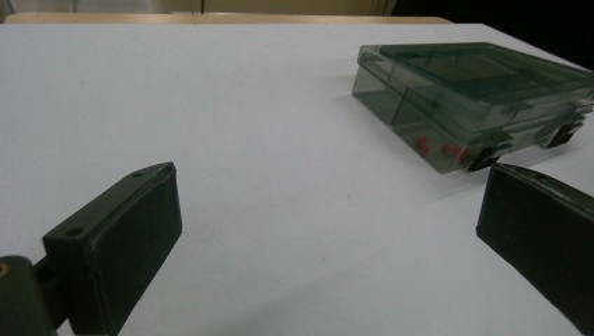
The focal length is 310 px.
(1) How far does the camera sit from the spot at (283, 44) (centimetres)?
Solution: 37.7 cm
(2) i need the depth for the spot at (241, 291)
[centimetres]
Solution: 14.5 cm
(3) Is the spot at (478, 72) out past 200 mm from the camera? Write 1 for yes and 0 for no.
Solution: 1
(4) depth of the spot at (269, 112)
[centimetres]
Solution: 26.0 cm
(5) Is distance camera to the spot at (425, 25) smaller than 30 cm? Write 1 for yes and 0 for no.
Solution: 0
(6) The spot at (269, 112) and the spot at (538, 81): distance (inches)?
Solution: 11.7 in
